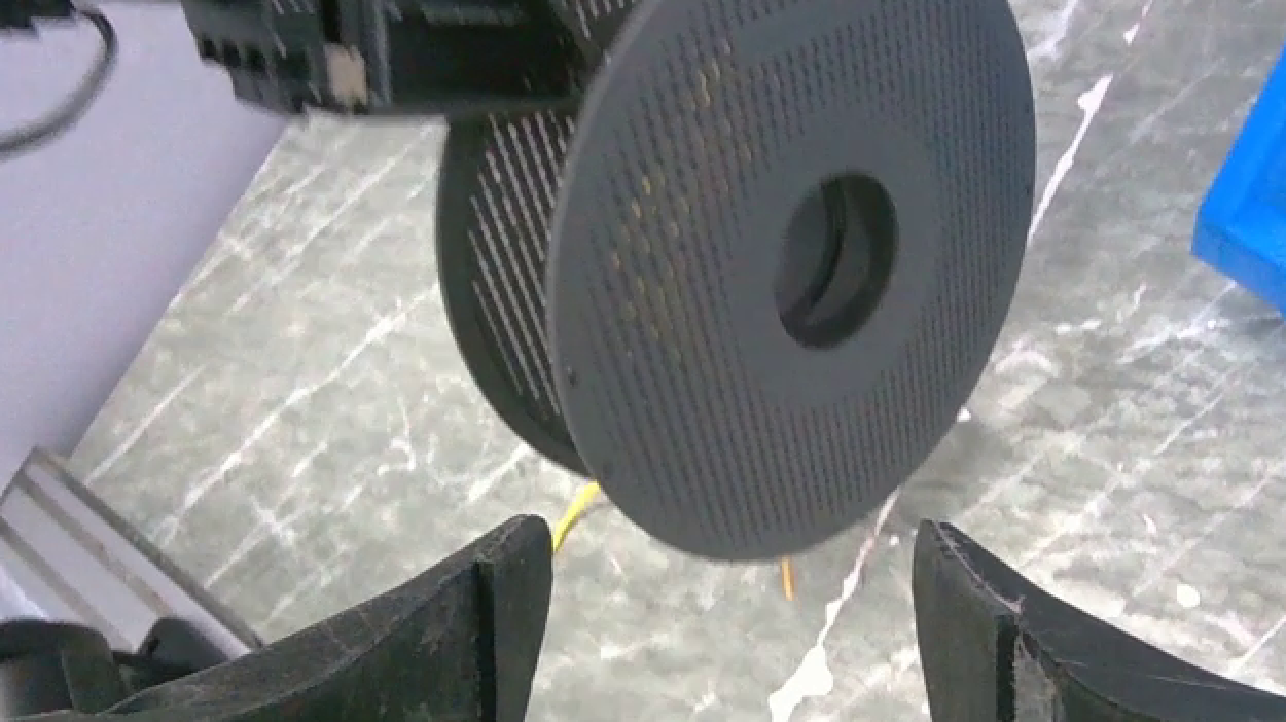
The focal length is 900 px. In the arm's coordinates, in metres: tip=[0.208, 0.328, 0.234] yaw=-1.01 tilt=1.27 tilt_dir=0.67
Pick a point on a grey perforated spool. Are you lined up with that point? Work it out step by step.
Grey perforated spool: pixel (817, 60)
Going straight down, the gripper lands at: (950, 685)
Error right in the picture ≈ 0.007 m (measured parallel to the ground, though from here the point appears left of the landing spot)
Error up in the picture ≈ 0.137 m
Picture right, in the arm's axes = (cos(yaw), sin(yaw)) = (cos(-1.01), sin(-1.01)) = (0.532, -0.847)
Picture up, in the arm's axes = (-sin(yaw), cos(yaw)) = (0.847, 0.532)
Move = error right * picture right + error up * picture up = 0.007 * (0.532, -0.847) + 0.137 * (0.847, 0.532) = (0.120, 0.067) m
New position = tip + move = (0.208, 0.328) + (0.120, 0.067) = (0.328, 0.395) m
Distance to move = sqrt(0.120^2 + 0.067^2) = 0.137 m
Lined up (within 0.02 m)? 0.137 >= 0.02, so no
